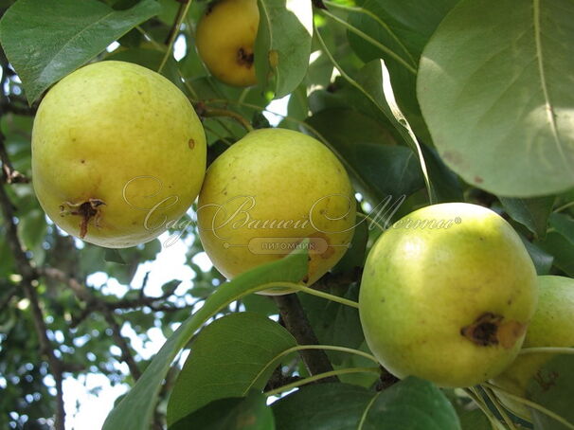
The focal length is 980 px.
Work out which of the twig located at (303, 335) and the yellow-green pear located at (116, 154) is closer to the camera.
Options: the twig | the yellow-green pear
the yellow-green pear
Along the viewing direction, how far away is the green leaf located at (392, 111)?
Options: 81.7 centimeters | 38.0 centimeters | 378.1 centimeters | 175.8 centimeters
38.0 centimeters
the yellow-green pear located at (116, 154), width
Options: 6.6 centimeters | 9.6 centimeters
6.6 centimeters
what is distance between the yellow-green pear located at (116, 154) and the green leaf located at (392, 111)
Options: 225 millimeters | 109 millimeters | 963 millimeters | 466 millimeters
109 millimeters
